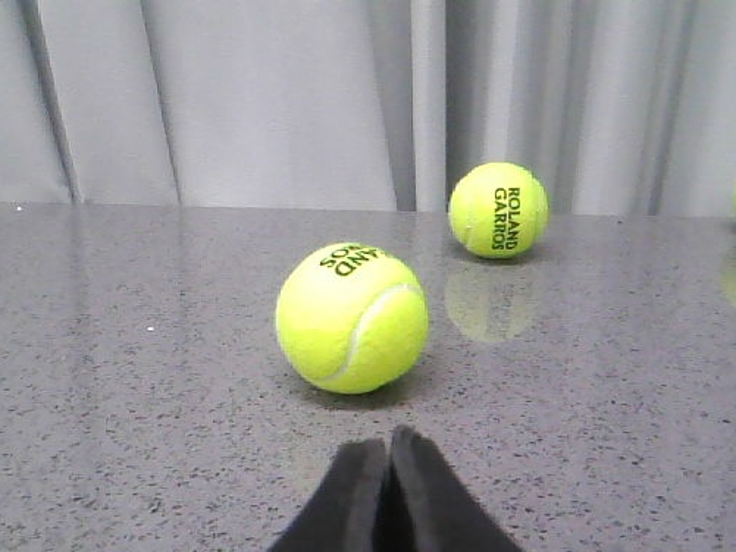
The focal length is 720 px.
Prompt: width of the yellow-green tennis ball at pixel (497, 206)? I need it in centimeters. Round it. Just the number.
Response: 7

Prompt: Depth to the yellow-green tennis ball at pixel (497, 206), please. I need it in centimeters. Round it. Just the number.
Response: 49

